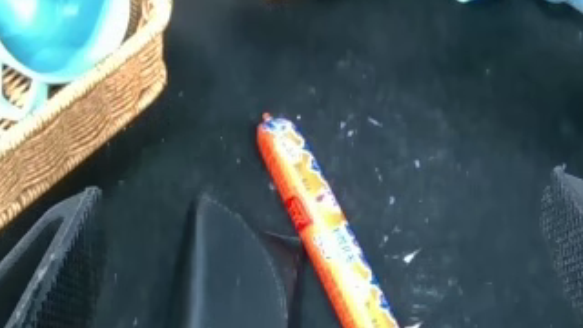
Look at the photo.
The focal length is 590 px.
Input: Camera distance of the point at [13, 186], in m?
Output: About 0.308 meters
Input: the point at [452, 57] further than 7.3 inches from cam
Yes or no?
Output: Yes
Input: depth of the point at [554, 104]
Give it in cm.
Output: About 44.3 centimeters
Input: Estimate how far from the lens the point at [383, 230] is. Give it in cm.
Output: About 36.7 centimeters
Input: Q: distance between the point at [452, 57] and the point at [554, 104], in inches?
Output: About 3.3 inches
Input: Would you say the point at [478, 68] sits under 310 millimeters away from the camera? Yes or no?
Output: No
